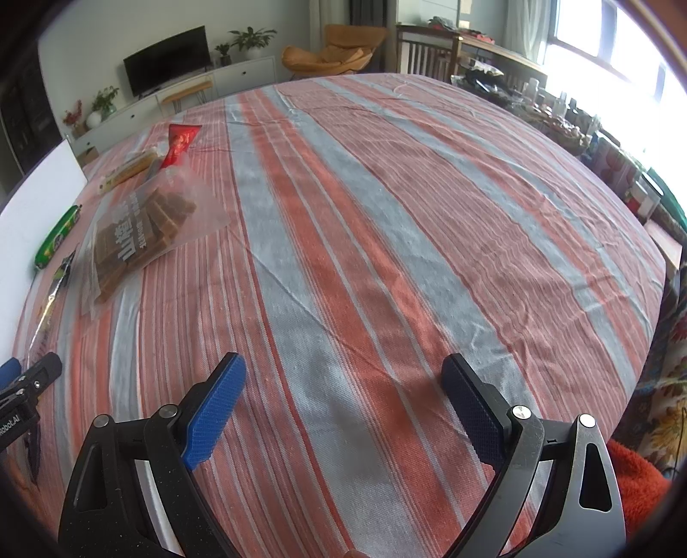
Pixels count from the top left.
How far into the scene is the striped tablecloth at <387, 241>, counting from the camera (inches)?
It's 6.4 in away.
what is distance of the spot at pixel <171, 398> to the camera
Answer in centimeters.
Around 10.6 cm.
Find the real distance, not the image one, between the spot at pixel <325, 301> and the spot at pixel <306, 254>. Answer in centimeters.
Around 3.5 cm.
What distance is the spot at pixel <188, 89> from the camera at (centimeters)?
Approximately 168.2 cm.
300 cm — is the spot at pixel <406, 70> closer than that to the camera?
Yes.
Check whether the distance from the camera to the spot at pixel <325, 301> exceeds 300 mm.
No.
